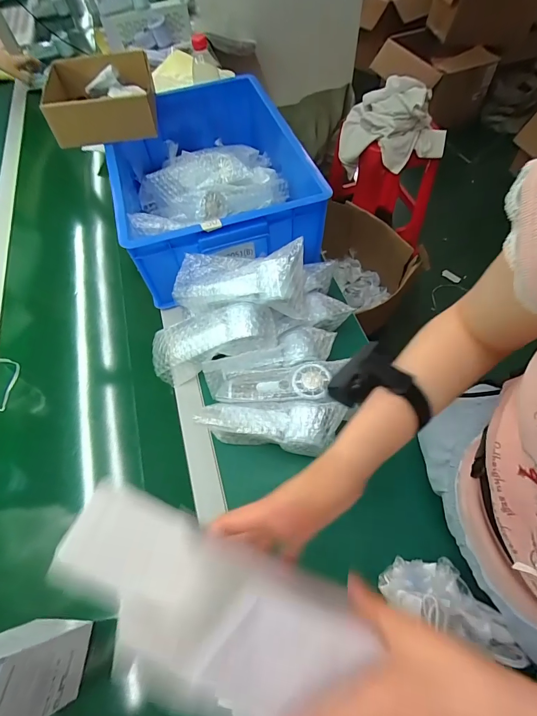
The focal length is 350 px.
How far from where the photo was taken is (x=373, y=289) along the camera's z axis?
1.431 meters

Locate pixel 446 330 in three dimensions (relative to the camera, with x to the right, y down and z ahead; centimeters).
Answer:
(16.5, -2.6, 32.7)

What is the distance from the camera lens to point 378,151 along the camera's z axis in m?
1.229

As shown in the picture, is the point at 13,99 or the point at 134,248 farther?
the point at 13,99

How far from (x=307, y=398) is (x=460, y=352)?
0.727ft

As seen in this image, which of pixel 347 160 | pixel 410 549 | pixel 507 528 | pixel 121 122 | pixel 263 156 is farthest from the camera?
pixel 347 160

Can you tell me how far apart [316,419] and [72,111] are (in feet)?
2.162

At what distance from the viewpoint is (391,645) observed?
8.16 inches

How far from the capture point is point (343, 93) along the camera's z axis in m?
1.676

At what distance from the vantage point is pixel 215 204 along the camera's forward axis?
0.631m

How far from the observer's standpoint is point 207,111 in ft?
2.657

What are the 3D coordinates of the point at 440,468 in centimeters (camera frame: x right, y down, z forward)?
(20.6, 13.2, 42.4)

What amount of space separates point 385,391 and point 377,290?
3.908 ft

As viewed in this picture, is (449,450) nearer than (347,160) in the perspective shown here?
Yes

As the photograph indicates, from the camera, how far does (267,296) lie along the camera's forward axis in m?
0.504

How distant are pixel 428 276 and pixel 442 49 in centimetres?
120.2

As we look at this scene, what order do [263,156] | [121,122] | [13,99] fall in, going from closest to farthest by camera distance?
[121,122]
[263,156]
[13,99]

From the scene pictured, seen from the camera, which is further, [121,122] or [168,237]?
[121,122]

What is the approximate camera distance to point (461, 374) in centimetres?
33.3

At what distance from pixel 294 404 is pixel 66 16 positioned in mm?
1986

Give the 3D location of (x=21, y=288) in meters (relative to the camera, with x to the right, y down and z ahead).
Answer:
(-0.907, -0.253, 1.299)

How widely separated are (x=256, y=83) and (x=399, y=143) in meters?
0.663

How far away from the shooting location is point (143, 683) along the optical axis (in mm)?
183
